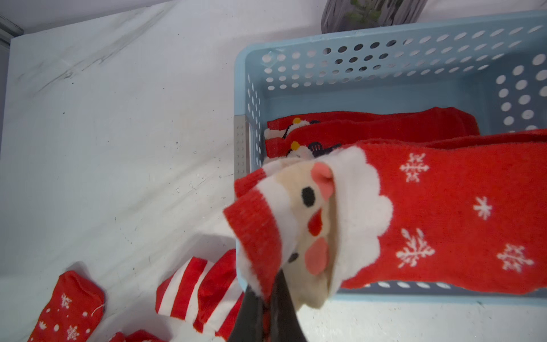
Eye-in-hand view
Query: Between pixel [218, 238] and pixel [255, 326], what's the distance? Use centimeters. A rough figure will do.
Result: 20
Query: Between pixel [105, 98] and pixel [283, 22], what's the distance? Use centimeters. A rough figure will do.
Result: 29
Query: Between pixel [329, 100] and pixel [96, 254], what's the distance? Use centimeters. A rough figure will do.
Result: 37
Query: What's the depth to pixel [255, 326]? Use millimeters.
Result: 57
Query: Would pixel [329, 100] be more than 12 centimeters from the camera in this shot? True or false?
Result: true
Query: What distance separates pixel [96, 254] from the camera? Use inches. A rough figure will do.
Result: 10
